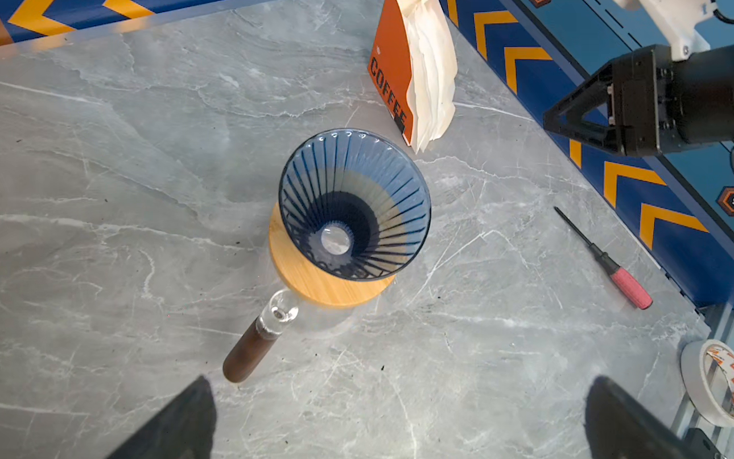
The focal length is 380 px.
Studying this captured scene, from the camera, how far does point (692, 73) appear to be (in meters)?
0.217

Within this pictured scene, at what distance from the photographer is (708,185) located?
486 millimetres

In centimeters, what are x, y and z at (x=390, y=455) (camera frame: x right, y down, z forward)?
(2.3, 18.1, 35.7)

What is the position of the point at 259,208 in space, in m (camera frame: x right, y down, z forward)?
(-0.108, -0.022, 0.405)

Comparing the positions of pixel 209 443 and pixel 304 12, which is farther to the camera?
pixel 304 12

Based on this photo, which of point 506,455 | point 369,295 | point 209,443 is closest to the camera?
point 209,443

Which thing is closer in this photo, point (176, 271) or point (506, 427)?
point (176, 271)

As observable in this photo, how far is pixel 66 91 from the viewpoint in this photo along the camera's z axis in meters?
0.396

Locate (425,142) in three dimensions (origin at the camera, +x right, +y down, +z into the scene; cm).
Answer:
(7.5, -10.3, 46.7)

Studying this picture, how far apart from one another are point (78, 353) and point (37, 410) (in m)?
0.037

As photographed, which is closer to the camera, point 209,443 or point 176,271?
point 209,443

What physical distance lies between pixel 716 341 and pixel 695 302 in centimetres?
12.9

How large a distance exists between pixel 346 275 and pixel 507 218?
0.306m

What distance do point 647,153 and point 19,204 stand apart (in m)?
0.491

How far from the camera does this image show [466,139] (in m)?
0.517

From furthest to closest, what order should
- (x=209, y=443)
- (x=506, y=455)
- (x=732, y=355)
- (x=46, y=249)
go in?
(x=732, y=355) > (x=506, y=455) > (x=46, y=249) > (x=209, y=443)

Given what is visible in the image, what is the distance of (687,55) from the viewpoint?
8.78 inches

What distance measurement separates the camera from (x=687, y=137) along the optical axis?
23.1cm

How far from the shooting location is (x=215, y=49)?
1.508 feet

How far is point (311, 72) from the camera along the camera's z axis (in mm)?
487

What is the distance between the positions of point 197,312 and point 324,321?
110mm

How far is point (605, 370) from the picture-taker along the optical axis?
0.444 m

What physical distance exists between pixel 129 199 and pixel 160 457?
0.353 m
